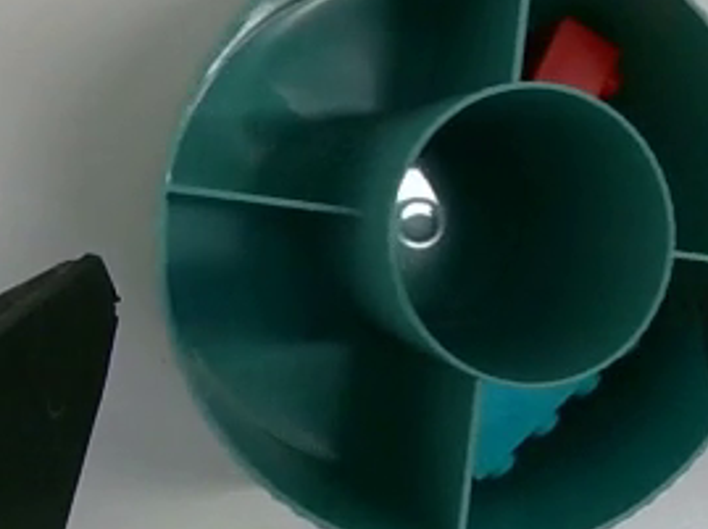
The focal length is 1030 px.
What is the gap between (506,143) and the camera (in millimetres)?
263

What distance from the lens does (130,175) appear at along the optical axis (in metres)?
0.304

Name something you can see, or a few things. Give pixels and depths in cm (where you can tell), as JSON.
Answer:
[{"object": "red brick", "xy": [580, 59], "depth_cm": 26.9}, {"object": "teal bowl", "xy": [185, 319]}, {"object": "teal brick", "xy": [517, 435], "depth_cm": 27.1}]

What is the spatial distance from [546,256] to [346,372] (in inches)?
2.64

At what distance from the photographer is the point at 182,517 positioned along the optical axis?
0.314 meters

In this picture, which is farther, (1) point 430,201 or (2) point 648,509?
(2) point 648,509

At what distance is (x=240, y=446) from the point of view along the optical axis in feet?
0.747

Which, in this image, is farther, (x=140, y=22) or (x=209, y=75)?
(x=140, y=22)

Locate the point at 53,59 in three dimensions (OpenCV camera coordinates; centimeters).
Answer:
(-8.5, -5.9, 29.7)

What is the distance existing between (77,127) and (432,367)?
0.409 ft

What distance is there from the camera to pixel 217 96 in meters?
0.279

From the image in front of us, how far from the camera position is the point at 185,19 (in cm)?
30.4

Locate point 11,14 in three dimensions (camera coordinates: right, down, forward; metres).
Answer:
(-0.096, -0.071, 0.294)

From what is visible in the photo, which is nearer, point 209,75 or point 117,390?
point 209,75

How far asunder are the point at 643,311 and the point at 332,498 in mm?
87

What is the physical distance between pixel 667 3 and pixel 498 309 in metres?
0.092

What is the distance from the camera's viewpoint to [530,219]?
0.912ft

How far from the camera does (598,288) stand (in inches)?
9.24
